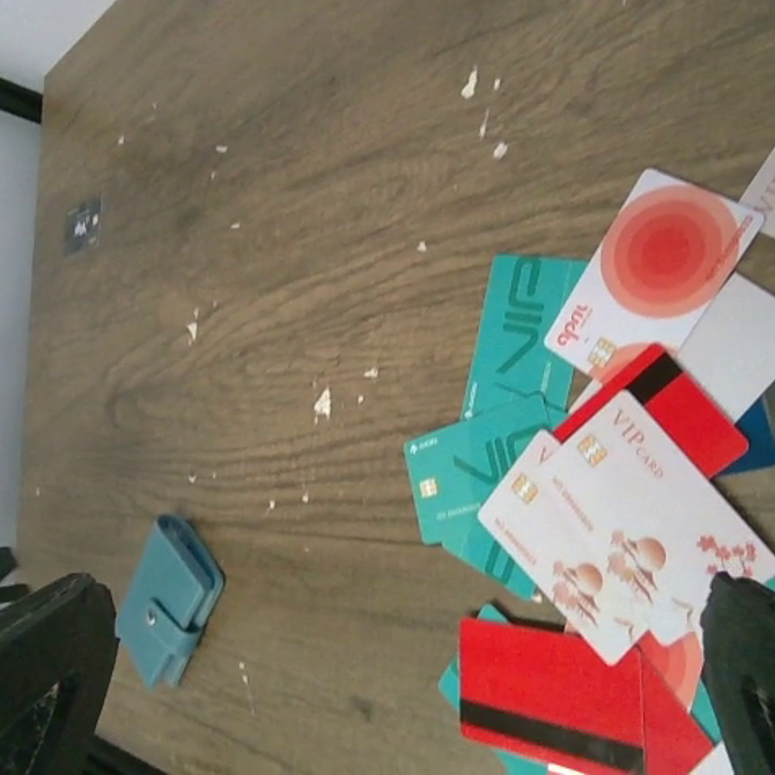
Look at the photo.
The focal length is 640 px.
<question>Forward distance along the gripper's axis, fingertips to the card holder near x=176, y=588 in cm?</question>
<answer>26.3</answer>
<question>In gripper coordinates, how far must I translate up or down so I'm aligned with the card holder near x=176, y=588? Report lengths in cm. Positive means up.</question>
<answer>-24.2</answer>
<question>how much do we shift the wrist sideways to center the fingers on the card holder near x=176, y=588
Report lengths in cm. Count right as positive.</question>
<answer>-15.9</answer>
